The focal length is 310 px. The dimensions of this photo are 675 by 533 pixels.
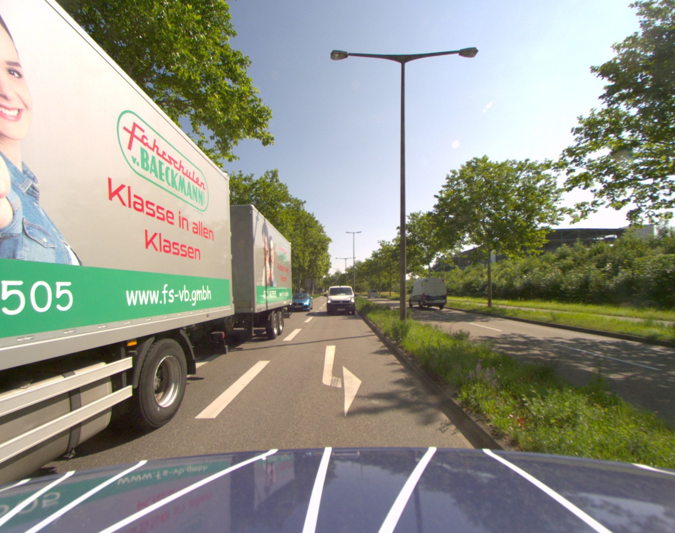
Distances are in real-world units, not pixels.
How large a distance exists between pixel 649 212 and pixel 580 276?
66.9 feet

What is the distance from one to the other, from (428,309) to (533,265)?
26.1m

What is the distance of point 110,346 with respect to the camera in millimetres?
2630

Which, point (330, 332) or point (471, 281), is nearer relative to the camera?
point (330, 332)

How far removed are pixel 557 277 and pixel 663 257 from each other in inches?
445

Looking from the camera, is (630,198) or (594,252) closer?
(630,198)

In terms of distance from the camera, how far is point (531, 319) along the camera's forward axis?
15631 millimetres

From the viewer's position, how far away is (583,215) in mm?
13575

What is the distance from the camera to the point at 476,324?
15275mm

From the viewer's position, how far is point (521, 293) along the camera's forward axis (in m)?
36.5

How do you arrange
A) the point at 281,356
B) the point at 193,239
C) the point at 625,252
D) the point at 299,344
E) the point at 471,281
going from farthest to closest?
the point at 471,281 → the point at 625,252 → the point at 299,344 → the point at 281,356 → the point at 193,239

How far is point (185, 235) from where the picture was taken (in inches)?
166

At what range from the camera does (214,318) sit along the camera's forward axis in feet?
16.8

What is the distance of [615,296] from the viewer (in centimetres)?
2497

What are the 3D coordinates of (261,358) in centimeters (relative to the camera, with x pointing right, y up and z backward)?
(-196, -236, -761)

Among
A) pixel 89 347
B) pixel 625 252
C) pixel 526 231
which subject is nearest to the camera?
pixel 89 347

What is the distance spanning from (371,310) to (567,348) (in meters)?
9.91

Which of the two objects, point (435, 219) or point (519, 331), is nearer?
point (519, 331)

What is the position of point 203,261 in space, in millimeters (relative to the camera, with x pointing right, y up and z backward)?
(-2078, 65, -4669)

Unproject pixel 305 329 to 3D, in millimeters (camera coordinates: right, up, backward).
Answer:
(-1440, -2759, -13119)

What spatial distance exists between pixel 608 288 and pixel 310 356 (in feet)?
93.7

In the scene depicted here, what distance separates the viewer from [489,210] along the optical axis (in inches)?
983

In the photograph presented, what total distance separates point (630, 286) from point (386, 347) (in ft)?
83.8
